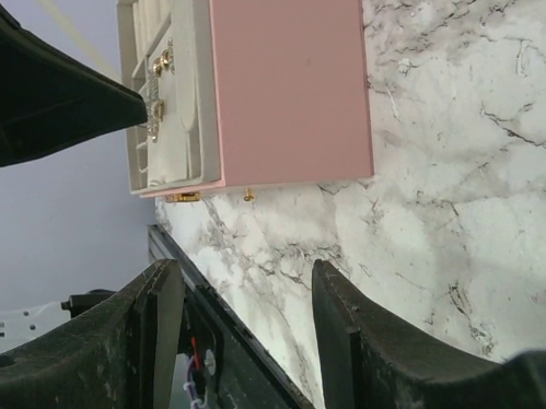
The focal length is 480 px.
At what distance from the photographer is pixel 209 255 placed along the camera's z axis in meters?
0.503

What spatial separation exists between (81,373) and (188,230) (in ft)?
1.702

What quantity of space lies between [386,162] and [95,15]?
643mm

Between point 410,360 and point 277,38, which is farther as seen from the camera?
point 277,38

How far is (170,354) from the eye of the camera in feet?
0.416

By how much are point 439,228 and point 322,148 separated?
0.063 meters

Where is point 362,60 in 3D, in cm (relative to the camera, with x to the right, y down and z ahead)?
(4.4, -7.0, 23.3)

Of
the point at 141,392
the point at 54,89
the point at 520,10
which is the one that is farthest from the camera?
the point at 54,89

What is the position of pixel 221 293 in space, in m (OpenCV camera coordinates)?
(-0.052, 0.090, 0.476)

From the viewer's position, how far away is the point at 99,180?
768 millimetres

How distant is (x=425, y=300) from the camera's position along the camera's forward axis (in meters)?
0.209

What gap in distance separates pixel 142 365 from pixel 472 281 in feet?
0.443

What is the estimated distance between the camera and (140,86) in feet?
1.321

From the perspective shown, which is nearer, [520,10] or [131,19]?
[520,10]

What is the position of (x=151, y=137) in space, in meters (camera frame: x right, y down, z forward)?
(-0.085, -0.047, 0.331)

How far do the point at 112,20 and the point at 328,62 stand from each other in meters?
0.610

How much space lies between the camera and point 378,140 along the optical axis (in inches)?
9.11

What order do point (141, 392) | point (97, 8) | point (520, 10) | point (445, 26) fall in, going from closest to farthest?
point (141, 392) → point (520, 10) → point (445, 26) → point (97, 8)

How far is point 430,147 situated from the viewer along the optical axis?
19.9 centimetres

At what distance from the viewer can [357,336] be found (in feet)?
0.277

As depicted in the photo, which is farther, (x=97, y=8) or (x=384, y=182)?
(x=97, y=8)

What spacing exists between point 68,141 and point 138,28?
165 mm

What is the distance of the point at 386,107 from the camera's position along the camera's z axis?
0.223 metres
